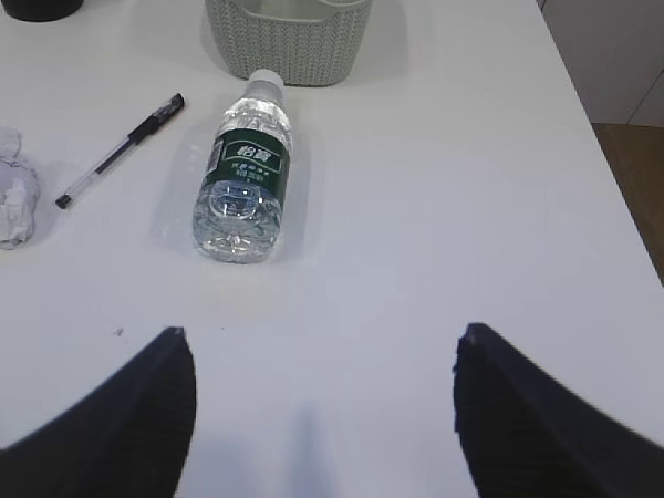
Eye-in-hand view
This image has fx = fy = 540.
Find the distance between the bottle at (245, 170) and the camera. 0.370m
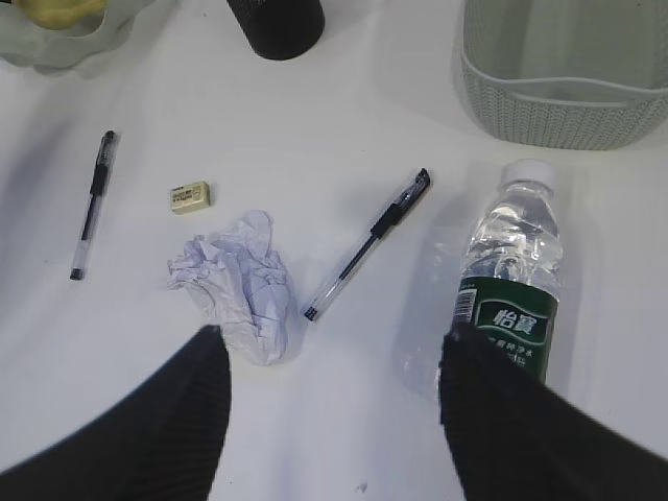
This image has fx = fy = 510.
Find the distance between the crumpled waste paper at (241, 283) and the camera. 0.363m
